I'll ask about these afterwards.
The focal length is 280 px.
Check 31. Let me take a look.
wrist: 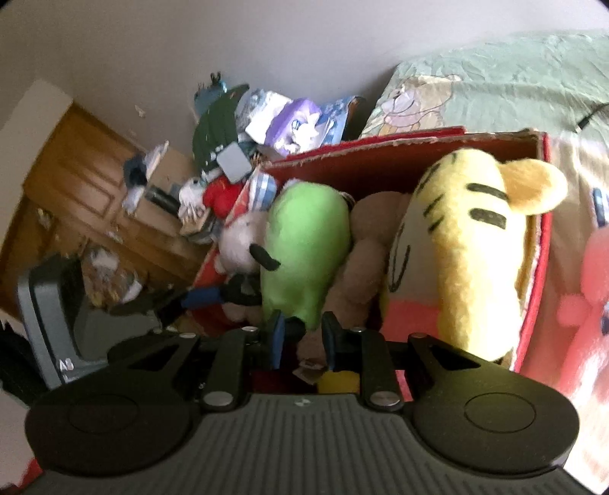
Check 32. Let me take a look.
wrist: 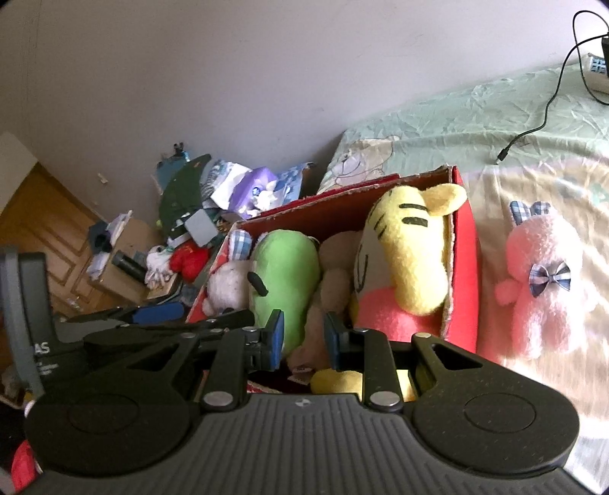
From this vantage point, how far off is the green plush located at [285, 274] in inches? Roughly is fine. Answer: 10 in
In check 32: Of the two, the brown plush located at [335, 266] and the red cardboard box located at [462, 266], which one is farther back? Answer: The brown plush
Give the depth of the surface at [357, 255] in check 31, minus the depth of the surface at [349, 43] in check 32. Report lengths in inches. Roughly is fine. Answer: -11 in
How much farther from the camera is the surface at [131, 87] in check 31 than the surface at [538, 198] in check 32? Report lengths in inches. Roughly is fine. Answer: 35 in
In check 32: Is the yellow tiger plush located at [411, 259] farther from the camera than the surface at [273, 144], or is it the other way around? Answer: The surface at [273, 144]
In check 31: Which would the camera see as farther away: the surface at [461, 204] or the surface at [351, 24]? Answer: The surface at [351, 24]
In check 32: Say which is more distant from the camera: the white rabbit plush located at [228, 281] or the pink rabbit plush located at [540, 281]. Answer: The white rabbit plush
